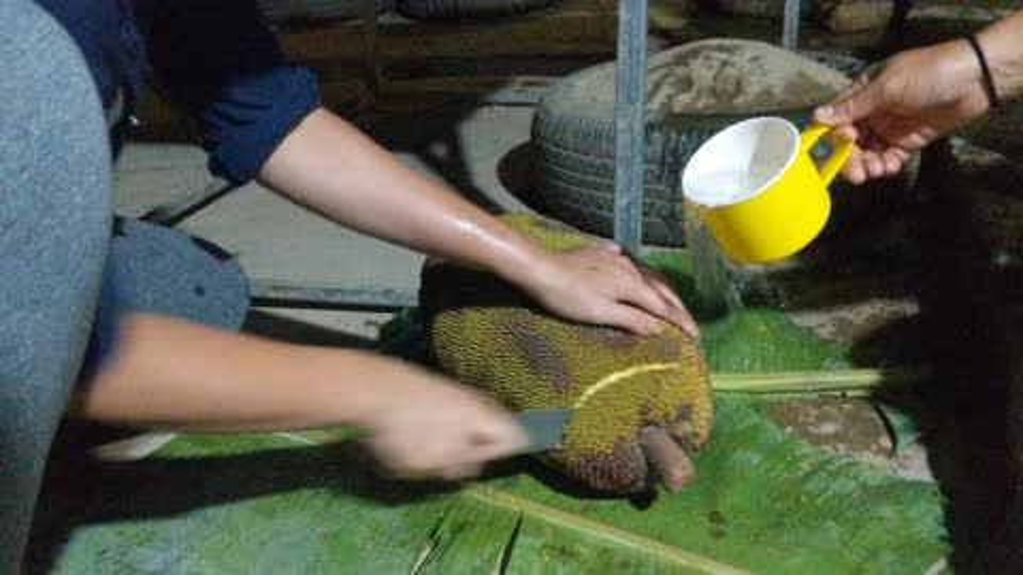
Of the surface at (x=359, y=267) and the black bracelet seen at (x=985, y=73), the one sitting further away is the surface at (x=359, y=267).
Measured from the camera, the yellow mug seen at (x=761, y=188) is 146 cm away.
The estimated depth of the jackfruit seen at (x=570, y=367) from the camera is 146 cm.
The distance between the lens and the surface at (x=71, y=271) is 105 cm.
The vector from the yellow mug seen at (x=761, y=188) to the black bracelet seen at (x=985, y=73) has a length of 26 cm.
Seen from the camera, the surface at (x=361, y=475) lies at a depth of 158 cm.
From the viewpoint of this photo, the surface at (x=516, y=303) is 151 cm away.
